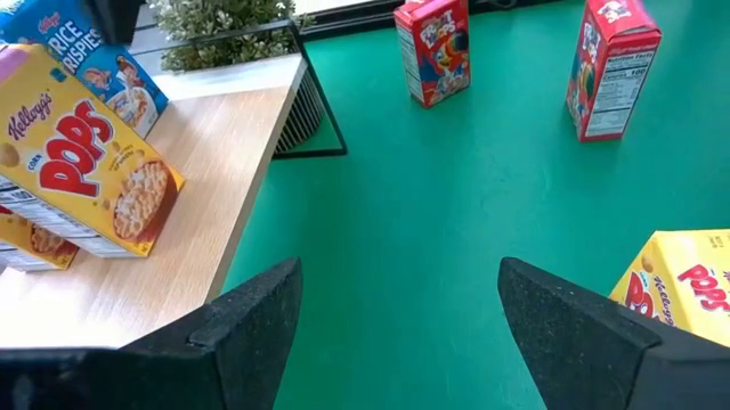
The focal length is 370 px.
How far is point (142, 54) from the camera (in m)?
0.389
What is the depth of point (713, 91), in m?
0.396
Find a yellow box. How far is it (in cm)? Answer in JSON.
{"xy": [673, 286], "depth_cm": 19.3}
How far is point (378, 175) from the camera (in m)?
0.445
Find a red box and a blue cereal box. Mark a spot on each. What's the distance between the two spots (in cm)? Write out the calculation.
Red box: at (431, 21), depth: about 40.4 cm
Blue cereal box: at (51, 23), depth: about 26.8 cm
Offset in the image plane: about 31.0 cm
Depth offset = 40.4 - 26.8 = 13.6 cm
Straight-line distance = sqrt(offset in the image plane^2 + depth offset^2) = sqrt(31.0^2 + 13.6^2) = 33.9 cm
